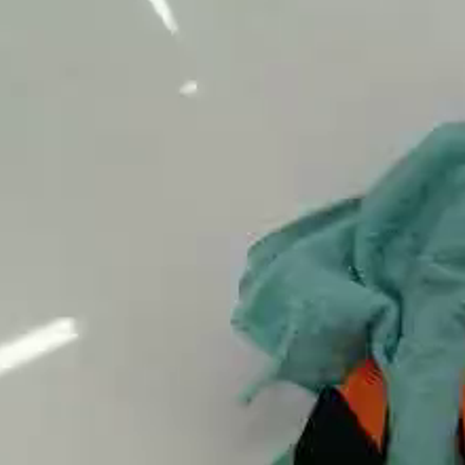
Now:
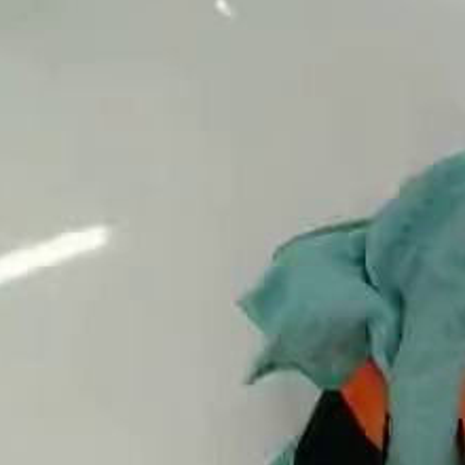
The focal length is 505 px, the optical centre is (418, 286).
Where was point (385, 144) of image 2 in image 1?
[213, 376]
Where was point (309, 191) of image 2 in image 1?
[112, 451]
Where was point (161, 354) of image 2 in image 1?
out of view
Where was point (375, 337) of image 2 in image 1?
moved
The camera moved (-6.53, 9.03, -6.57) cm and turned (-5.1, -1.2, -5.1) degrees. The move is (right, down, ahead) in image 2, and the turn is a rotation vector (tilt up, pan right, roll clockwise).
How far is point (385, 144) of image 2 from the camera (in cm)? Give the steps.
Match in image 1: (213, 376)
Lens distortion: small
Without the rotation = (213, 376) rotated by (5.1, 1.2, 5.1) degrees = (222, 312)
Shift in y = 312 − 144 = 168 px
Pixels from centre = 312 − 286 = 26 px
Depth = (focal length × move down − pixels from centre × move ahead) / shift = (505 × 9.03 − 26 × (-6.57)) / 168 = (4560.15 − (-170.82)) / 168 = 4730.97 / 168 = 28.2 cm
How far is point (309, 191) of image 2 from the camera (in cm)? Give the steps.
Match in image 1: (112, 451)
Lens distortion: small
Without the rotation = (112, 451) rotated by (5.1, 1.2, 5.1) degrees = (122, 375)
Shift in x = 122 − 309 = -187 px
Pixels from centre = 122 − 418 = -296 px
Depth = (focal length × move right − pixels from centre × move ahead) / shift = (505 × (-6.53) − (-296) × (-6.57)) / (-187) = (-3297.65 − 1944.72) / (-187) = -5242.37 / (-187) = 28.0 cm
